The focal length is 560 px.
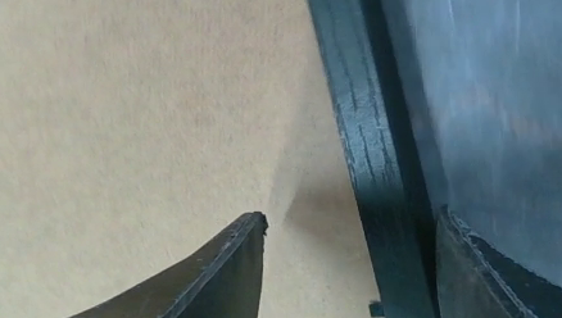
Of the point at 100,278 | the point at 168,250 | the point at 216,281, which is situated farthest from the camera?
the point at 100,278

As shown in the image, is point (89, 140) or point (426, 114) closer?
point (426, 114)

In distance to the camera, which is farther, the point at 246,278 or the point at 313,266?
the point at 313,266

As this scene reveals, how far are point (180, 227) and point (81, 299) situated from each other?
6.3cm

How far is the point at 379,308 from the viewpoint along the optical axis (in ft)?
0.53

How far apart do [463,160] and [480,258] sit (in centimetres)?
4.7

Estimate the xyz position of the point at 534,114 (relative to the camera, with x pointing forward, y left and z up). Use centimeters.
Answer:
(13.2, -6.4, 1.1)

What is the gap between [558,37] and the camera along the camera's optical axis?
0.415 feet

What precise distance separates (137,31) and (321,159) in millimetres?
75

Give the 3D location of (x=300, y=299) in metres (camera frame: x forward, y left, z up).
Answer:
(0.176, -0.007, -0.044)

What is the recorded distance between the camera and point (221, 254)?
0.11 meters

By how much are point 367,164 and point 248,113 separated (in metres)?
0.04

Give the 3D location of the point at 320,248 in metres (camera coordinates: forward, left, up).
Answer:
(0.169, -0.012, -0.027)

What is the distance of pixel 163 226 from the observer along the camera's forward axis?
0.20 meters

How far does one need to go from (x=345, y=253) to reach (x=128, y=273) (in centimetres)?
8.7

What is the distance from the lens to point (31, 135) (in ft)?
0.73

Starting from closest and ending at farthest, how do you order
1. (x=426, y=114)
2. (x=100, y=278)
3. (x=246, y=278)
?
1. (x=246, y=278)
2. (x=426, y=114)
3. (x=100, y=278)

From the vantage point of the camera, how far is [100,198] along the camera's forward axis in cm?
20.8

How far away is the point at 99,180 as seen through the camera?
207 mm

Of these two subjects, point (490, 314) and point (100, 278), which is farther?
point (100, 278)

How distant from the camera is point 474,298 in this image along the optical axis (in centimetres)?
9.1

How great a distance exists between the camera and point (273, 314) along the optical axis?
18.1cm

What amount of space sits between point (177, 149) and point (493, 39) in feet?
0.34
